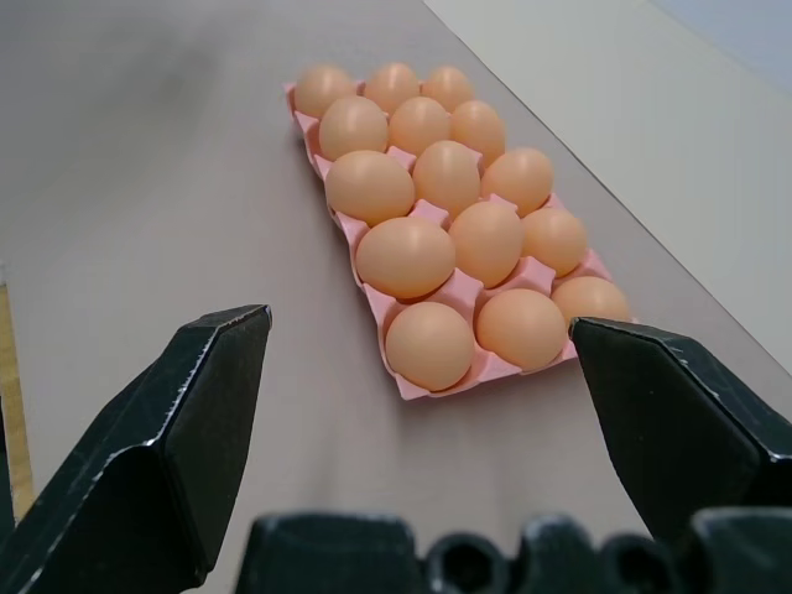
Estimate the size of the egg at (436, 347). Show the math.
Physical span ≈ 3.7 cm
Edge pixels: (392, 321), (468, 367)
Span in pixels = √((468 - 392)² + (367 - 321)²) = 89 px
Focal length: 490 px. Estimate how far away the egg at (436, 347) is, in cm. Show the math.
Distance from the camera = focal length × physical span / span in pixels = 490 × 3.7 / 89 = 20.4 cm
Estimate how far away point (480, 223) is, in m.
0.247
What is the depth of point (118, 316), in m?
0.226
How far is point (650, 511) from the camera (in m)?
0.076
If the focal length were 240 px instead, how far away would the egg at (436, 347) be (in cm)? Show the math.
Distance from the camera = focal length × physical span / span in pixels = 240 × 3.7 / 89 = 10.0 cm
